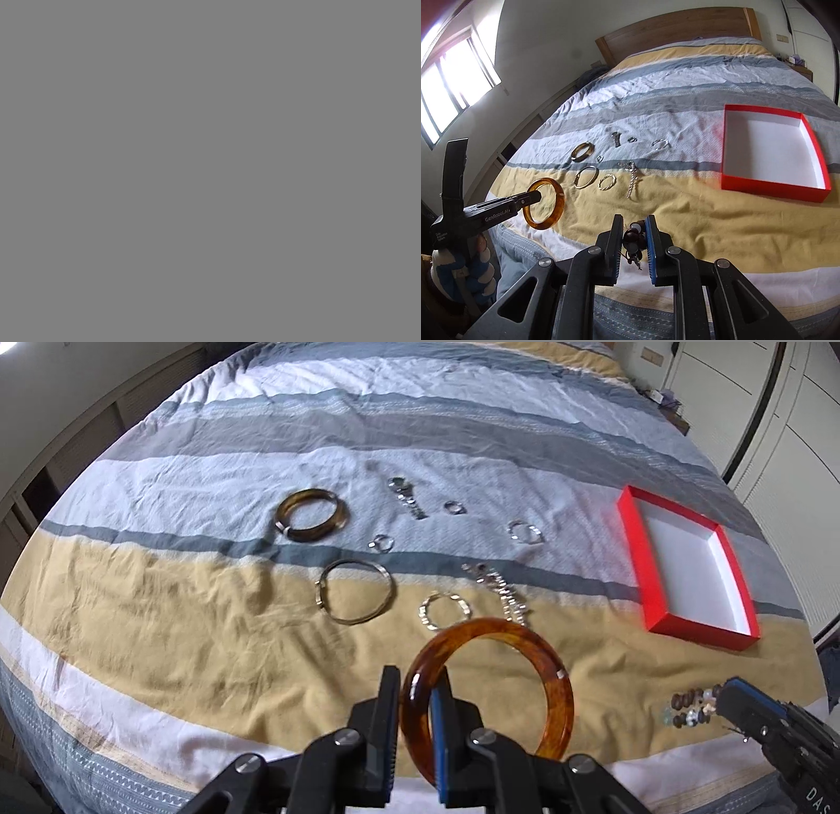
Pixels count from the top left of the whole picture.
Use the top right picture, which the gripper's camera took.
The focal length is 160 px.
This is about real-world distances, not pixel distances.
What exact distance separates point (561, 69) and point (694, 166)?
6.801ft

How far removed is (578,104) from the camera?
0.944 meters

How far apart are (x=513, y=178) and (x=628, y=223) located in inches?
24.18

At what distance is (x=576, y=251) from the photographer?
24.2 centimetres

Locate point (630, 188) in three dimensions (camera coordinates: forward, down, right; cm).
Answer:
(29.2, 1.9, -0.7)

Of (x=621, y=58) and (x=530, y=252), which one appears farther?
(x=621, y=58)

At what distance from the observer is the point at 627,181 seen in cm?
30.7

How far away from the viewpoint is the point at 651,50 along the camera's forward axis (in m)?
1.153

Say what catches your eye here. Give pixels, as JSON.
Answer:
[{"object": "brown bead bracelet", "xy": [631, 235]}]

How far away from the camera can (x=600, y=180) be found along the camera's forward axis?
0.337 m

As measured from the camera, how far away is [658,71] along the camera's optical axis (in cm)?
83.9

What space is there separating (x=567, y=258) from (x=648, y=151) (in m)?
0.266

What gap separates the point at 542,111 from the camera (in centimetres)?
145.3

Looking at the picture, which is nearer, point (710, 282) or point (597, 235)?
point (710, 282)

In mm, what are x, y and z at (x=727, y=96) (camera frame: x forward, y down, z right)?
(384, -246, 281)

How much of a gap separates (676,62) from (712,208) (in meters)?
1.088

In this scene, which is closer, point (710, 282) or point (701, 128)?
point (710, 282)

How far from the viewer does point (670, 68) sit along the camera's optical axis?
31.63 inches
